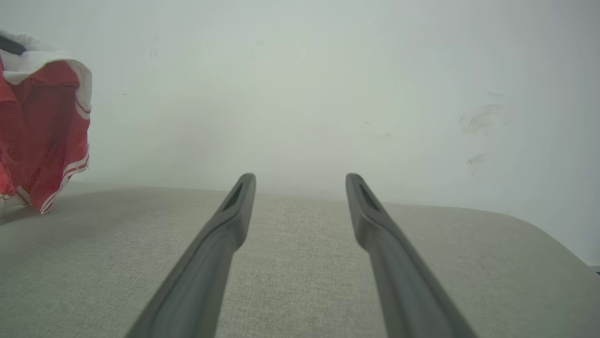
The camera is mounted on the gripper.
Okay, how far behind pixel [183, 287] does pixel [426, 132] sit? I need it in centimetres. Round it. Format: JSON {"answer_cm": 45}
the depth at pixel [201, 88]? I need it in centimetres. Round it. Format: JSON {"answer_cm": 53}
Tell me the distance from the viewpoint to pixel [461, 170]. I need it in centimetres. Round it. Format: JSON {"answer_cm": 53}
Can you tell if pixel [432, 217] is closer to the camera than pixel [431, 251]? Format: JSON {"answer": false}
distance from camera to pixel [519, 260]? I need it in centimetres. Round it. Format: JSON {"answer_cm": 27}
